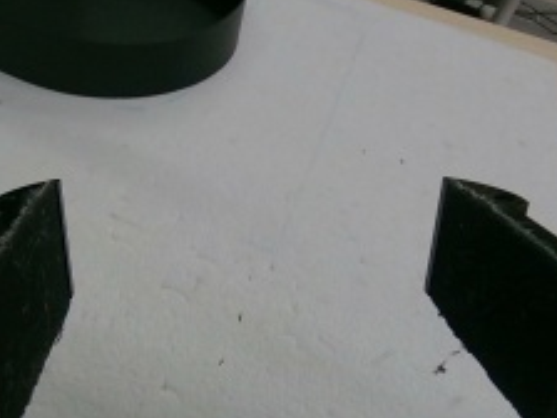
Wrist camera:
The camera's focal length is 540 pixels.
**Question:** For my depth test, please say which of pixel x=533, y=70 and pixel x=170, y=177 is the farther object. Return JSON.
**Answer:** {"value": "pixel x=533, y=70"}

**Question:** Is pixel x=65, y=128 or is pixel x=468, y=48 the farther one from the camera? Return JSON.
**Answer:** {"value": "pixel x=468, y=48"}

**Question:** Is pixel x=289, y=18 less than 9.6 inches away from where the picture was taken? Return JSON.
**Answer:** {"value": false}

